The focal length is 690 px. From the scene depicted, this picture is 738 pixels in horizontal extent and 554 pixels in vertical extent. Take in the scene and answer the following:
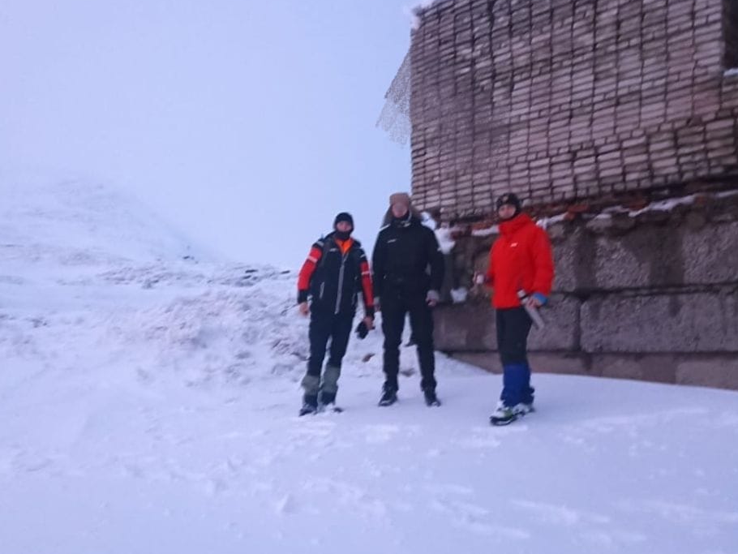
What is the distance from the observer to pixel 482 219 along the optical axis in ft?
23.1

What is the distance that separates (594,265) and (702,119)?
1424mm

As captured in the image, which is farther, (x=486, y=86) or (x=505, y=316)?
(x=486, y=86)

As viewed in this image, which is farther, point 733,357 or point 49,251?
point 49,251

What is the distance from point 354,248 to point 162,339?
3.19 metres

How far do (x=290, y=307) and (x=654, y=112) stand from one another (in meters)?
5.11

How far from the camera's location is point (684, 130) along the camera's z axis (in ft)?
18.7

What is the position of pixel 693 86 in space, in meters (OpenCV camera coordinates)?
(2.58, -1.52, 5.69)

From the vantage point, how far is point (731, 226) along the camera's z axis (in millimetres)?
5423

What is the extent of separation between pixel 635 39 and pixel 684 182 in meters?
1.34

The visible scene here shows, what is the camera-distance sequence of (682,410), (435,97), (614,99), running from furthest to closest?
(435,97) > (614,99) > (682,410)

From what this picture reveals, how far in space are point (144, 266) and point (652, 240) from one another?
1350 cm

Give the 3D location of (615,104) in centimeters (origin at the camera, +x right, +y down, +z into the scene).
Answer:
(212, -150, 614)

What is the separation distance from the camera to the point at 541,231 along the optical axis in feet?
17.1

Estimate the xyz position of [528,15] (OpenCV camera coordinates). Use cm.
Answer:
(154, -255, 682)

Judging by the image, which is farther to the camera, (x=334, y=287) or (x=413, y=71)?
(x=413, y=71)

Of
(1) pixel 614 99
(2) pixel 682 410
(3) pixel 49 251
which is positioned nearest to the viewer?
(2) pixel 682 410

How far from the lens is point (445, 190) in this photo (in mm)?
7291

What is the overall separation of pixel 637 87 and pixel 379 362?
12.3 ft

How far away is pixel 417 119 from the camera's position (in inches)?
301

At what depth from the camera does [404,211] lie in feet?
20.3

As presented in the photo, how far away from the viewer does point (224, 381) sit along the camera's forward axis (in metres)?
7.30

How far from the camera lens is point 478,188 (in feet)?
23.0
